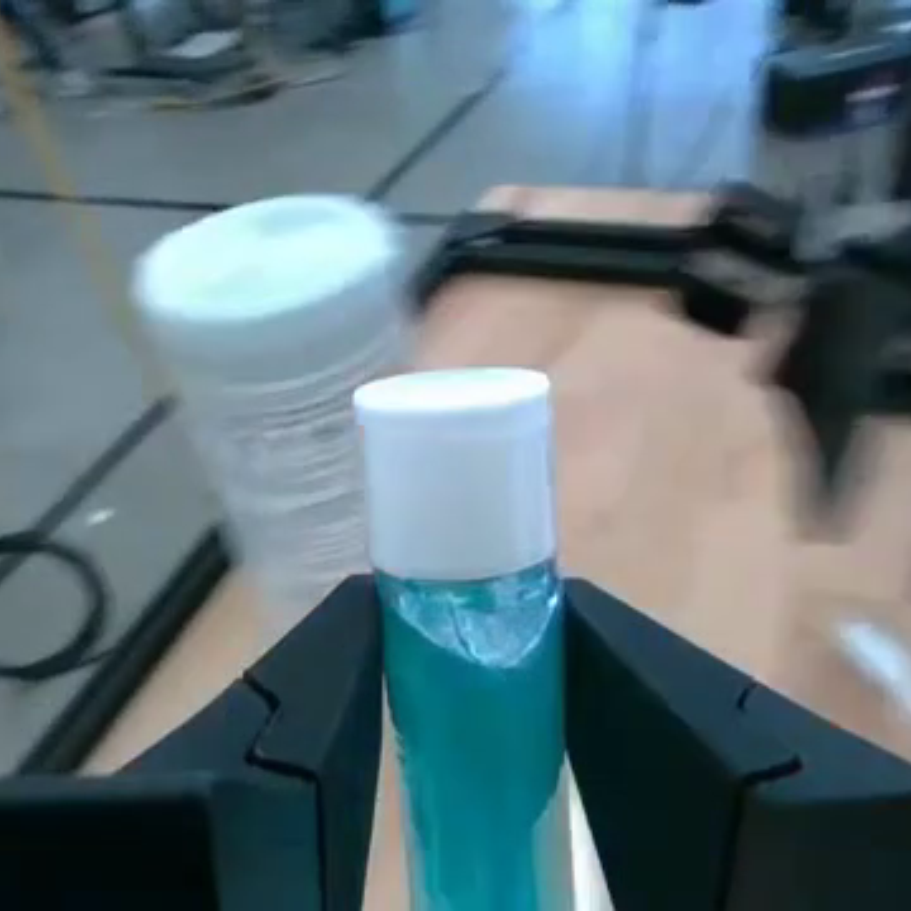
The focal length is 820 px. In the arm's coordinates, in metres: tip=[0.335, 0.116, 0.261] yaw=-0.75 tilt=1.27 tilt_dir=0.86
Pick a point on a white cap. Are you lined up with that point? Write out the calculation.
White cap: at (454, 421)
Where the gripper would land, going straight down: (466, 606)
Gap right in the image ≈ 0.001 m
Gap up in the image ≈ -0.006 m, after correcting for the viewing angle (in raw pixels, the point is above the landing spot)
Image right, in the arm's axes = (cos(yaw), sin(yaw)) = (cos(-0.75), sin(-0.75)) = (0.732, -0.682)
Image up, in the arm's axes = (-sin(yaw), cos(yaw)) = (0.682, 0.732)
Move = gap right · image right + gap up · image up = 0.001 · (0.732, -0.682) + (-0.006) · (0.682, 0.732) = (-0.003, -0.005) m
Target = tip + move = (0.335, 0.116) + (-0.003, -0.005) = (0.332, 0.111) m
Distance to move = √((-0.003)² + (-0.005)²) = 0.006 m
Lined up (within 0.02 m)? 0.006 < 0.02, so yes
